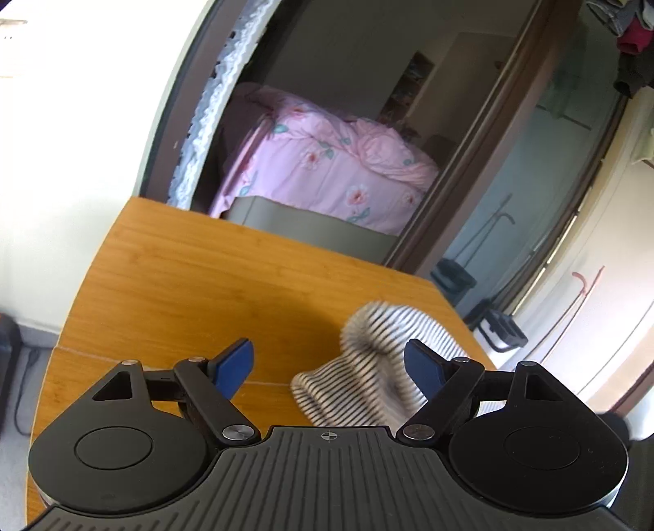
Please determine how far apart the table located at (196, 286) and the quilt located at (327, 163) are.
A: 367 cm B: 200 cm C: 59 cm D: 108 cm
D

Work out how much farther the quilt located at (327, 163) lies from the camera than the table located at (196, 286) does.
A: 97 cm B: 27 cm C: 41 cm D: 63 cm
A

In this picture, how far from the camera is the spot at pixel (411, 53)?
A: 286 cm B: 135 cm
A

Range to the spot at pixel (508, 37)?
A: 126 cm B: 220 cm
B

